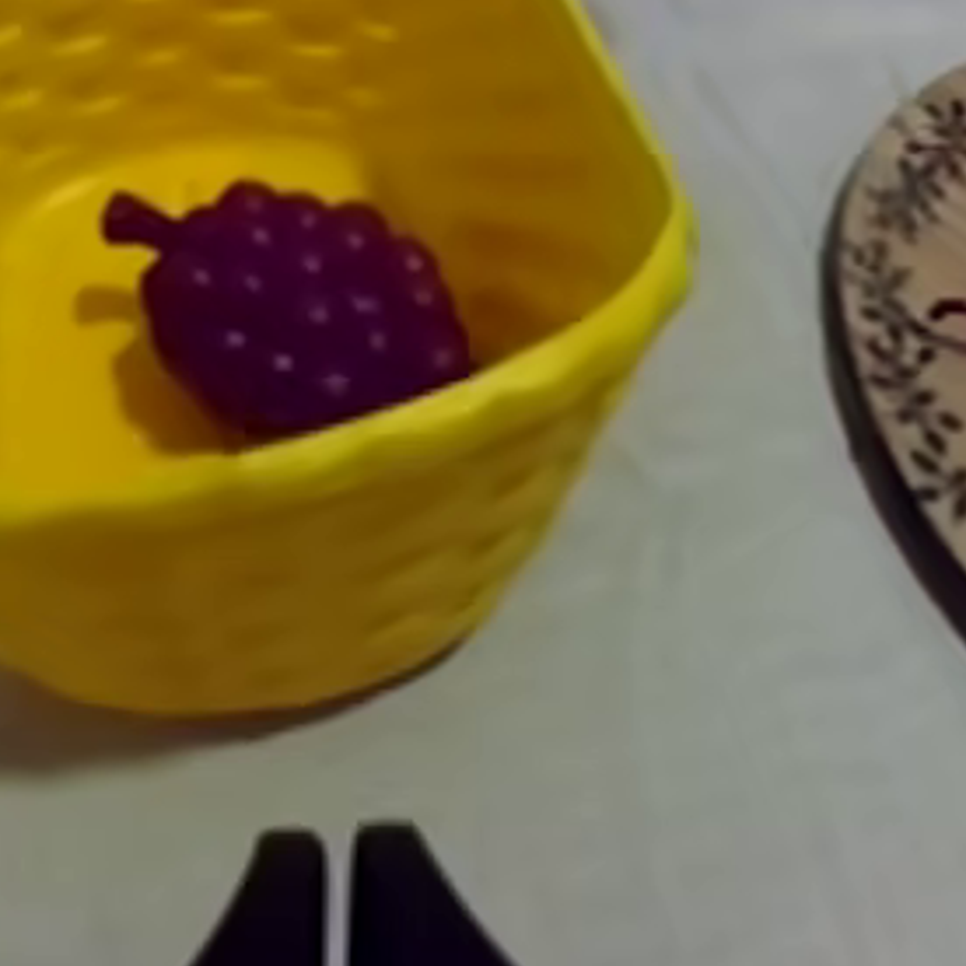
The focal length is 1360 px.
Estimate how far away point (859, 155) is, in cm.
41.3
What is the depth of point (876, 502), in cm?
34.3
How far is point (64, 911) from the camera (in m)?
0.30
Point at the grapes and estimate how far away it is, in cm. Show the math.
Pixel: (299, 309)
Endpoints: (147, 336), (423, 244)
Size in pixels = √((423 − 147)² + (336 − 244)²) = 291 px
Actual size ≈ 7.5 cm
Distance = focal length × actual size ÷ size in pixels = 1360 × 7.5 ÷ 291 = 35.1 cm
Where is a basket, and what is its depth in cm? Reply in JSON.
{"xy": [173, 579], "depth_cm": 24.8}
